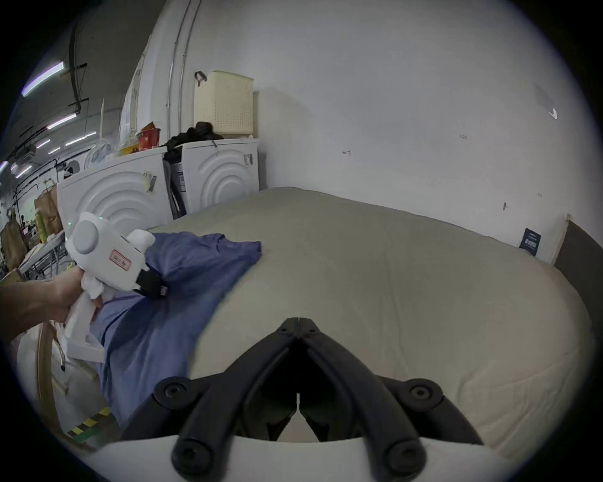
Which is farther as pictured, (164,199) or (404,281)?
(164,199)

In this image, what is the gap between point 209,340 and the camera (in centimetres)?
21.8

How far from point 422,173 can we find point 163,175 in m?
1.268

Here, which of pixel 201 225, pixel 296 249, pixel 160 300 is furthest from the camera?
pixel 201 225

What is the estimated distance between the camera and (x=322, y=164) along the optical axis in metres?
1.031

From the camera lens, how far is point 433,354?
18.3cm

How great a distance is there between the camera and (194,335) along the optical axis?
221 millimetres

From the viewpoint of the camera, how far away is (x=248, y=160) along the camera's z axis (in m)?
1.054

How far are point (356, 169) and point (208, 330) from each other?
100.1cm

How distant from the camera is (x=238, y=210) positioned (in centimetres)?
73.9

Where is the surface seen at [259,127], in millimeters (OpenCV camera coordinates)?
(-317, -858, 1149)

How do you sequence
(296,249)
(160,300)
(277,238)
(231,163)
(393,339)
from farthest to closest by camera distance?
(231,163), (277,238), (296,249), (160,300), (393,339)

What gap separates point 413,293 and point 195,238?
58.8 cm

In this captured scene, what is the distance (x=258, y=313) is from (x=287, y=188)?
3.228 feet

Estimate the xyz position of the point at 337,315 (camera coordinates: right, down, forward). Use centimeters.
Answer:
(5.8, 12.0, 27.1)

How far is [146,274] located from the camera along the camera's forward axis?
230 mm

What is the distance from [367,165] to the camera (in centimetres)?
88.9

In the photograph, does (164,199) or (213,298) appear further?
(164,199)

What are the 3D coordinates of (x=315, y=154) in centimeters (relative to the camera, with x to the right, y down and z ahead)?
(8.5, -54.1, 103.0)

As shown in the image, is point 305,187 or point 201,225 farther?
point 305,187

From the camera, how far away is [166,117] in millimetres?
1032

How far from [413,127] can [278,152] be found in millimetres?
886

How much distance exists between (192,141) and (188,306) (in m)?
0.877
